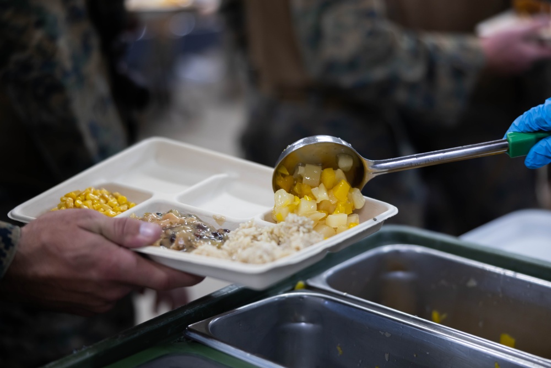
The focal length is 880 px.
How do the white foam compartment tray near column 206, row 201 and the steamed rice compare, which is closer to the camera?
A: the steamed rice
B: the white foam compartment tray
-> A
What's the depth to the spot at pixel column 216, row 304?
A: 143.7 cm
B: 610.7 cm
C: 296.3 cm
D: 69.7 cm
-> D
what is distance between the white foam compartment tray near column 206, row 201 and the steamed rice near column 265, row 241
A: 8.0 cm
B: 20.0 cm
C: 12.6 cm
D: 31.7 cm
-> C
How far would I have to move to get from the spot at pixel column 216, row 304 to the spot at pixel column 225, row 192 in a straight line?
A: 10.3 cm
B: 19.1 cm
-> A
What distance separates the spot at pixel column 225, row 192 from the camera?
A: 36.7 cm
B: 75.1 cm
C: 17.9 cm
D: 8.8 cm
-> B
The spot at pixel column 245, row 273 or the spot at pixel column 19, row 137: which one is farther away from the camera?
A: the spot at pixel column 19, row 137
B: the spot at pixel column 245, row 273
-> A
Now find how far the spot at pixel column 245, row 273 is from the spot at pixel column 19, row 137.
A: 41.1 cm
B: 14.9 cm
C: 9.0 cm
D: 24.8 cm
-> A
